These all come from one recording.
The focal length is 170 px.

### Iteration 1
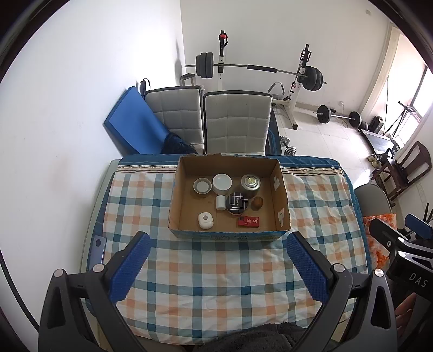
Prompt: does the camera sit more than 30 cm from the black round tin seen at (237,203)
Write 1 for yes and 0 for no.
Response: 1

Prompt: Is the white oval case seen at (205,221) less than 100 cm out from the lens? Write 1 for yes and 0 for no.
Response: 1

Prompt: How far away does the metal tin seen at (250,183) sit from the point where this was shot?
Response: 52.6 cm


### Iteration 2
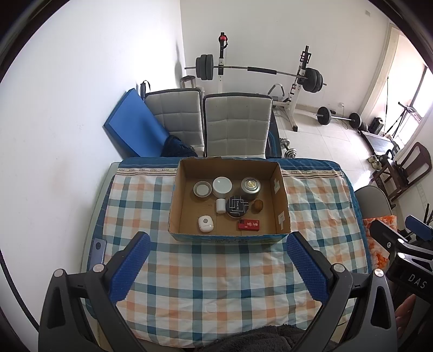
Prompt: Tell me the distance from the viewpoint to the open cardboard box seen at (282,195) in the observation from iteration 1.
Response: 47.8 cm

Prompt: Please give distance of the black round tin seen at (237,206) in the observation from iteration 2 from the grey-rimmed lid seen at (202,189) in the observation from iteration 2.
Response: 13.1 cm

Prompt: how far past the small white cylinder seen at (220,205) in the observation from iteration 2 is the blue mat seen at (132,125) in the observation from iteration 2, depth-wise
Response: 21.0 cm

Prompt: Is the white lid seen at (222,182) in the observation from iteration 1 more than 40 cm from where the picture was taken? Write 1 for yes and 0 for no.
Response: 1

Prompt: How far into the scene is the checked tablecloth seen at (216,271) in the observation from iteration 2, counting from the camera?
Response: 43.4 cm

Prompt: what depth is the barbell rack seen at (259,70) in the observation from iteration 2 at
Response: 143.4 cm

